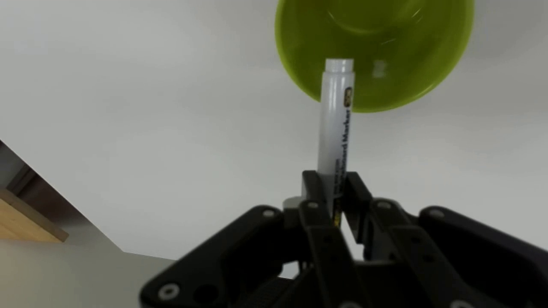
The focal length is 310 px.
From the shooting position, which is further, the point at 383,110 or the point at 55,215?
the point at 55,215

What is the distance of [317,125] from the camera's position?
1.021ft

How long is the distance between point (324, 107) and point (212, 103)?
7.96 inches

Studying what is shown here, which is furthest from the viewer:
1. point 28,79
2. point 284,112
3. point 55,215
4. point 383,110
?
point 55,215

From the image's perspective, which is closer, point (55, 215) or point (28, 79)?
point (28, 79)

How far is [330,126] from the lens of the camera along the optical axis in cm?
14.9

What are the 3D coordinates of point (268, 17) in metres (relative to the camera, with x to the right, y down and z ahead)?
(-0.006, -0.108, 0.246)

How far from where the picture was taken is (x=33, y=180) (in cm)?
143.2

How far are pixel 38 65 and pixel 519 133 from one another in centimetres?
49.1

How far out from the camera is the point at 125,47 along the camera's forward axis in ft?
1.005

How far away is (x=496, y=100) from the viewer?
0.803 feet

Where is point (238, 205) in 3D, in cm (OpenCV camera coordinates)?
(-5.5, 7.3, 46.0)

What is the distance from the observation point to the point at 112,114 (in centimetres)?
38.8

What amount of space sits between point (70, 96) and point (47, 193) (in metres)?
1.228

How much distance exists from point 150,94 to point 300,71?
22.7 centimetres

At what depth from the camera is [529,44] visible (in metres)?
0.212

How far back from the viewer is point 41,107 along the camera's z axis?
419 mm
